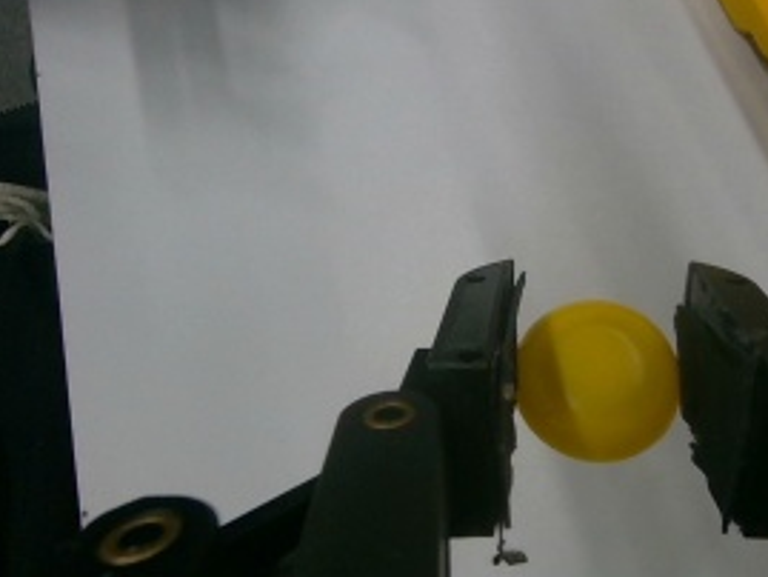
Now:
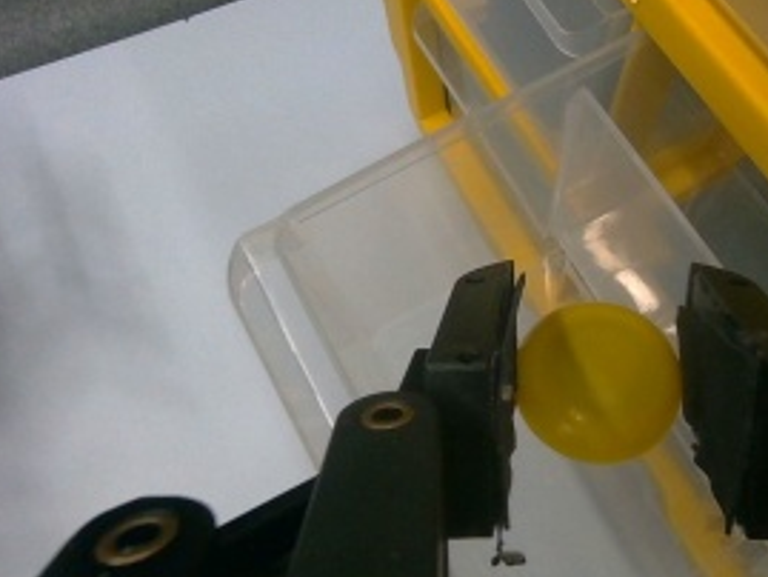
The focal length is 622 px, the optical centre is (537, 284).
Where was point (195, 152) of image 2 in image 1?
out of view
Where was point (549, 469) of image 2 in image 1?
[747, 158]
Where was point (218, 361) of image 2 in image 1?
[456, 11]
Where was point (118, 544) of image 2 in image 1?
on the gripper
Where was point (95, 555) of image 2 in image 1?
on the gripper
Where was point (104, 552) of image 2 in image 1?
on the gripper
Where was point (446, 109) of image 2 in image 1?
out of view
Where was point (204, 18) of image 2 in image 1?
out of view
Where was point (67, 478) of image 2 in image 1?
[315, 69]
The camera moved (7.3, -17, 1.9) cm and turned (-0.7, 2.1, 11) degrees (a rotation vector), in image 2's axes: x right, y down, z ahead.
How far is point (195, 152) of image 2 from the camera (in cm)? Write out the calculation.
In image 1: out of view, so can't triangulate
Depth: about 33.4 cm
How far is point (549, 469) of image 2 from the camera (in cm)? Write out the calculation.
In image 1: (747, 158)
Lens distortion: small
Corrected for the turn = (747, 158) rotated by (0.7, -2.1, -11) degrees = (694, 116)
Parallax in y = 116 - 469 = -353 px
Pixels from centre = 116 - 284 = -168 px
Depth = (focal length * move down - pixels from centre * move ahead) / parallax = (622 * (-17) - (-168) * 1.9) / (-353) = (-10574 - (-319.2)) / (-353) = -10254.8 / (-353) = 29.1 cm
